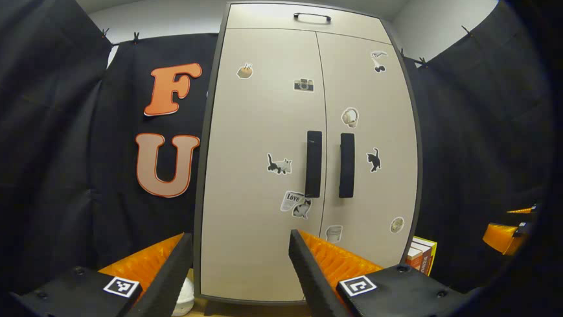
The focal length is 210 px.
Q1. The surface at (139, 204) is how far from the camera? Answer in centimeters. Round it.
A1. 78 centimeters

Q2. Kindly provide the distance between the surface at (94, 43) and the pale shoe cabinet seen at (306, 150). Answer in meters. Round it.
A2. 1.12 meters

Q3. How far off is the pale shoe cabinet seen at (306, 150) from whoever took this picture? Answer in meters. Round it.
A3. 0.41 meters

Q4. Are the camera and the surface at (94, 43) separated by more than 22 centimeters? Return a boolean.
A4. True

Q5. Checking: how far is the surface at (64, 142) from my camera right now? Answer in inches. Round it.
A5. 18 inches

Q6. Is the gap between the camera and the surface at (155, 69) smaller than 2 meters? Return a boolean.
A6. True

